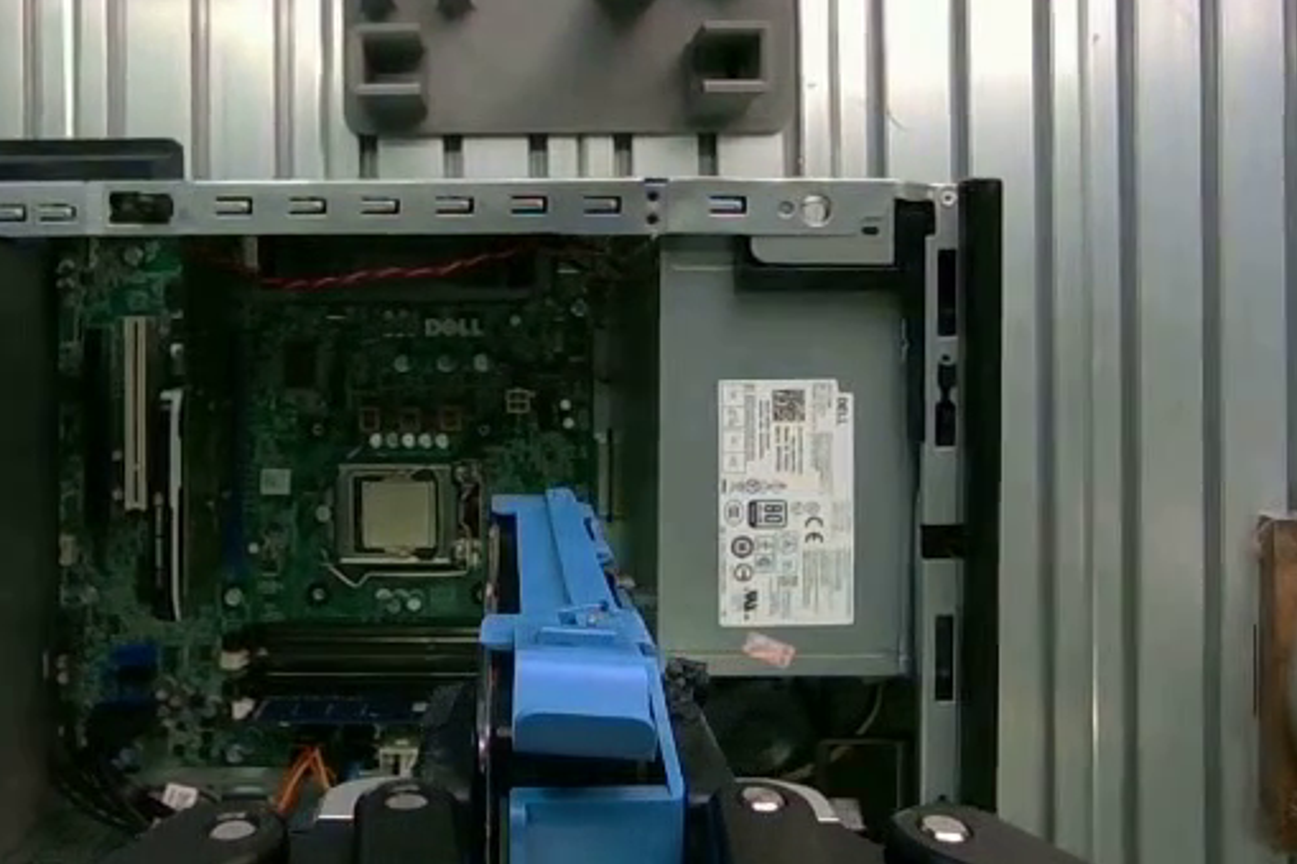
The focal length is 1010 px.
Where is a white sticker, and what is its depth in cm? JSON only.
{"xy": [783, 426], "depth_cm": 31.5}
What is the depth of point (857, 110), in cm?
47.1
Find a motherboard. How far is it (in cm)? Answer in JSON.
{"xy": [294, 426], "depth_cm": 45.5}
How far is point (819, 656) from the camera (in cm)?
31.5
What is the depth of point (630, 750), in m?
0.120
